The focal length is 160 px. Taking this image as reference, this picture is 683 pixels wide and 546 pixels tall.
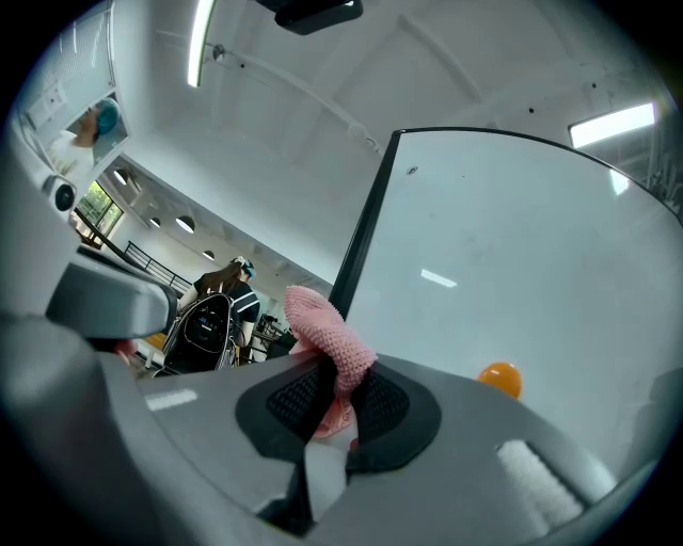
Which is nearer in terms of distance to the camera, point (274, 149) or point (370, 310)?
point (370, 310)

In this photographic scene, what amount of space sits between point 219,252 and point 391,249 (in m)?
7.324

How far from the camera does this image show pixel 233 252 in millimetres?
5633

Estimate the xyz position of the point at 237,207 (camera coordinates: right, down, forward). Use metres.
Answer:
(-1.607, -0.965, 2.134)

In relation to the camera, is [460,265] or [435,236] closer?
[460,265]

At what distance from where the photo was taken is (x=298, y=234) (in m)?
2.673

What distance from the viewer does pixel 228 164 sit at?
213.4 cm

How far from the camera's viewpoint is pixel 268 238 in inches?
91.47

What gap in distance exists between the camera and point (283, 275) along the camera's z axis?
6049 millimetres

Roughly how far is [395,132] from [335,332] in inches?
17.55

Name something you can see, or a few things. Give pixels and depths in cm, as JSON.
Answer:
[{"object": "pink cloth", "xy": [327, 339], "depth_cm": 8.7}]

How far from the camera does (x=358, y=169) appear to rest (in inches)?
92.04

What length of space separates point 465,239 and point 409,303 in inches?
3.29

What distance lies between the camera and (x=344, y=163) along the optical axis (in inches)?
91.94

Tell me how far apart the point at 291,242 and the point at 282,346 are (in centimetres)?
157.7

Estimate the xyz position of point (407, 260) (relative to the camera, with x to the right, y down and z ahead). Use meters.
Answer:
(0.058, -0.009, 0.140)

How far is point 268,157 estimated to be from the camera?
2.480 metres
